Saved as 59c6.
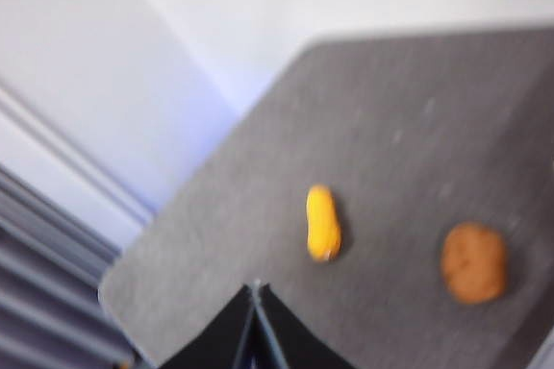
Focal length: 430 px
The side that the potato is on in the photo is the right.
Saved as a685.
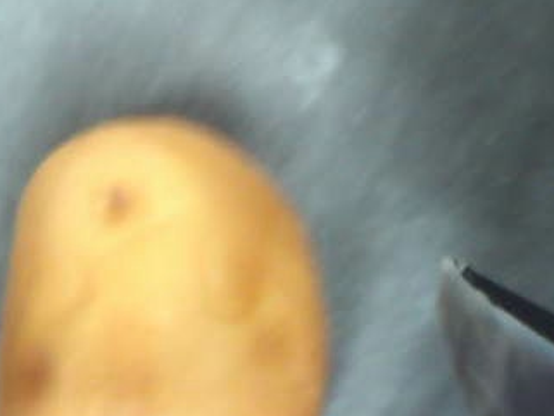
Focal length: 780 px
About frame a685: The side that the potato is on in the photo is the left.
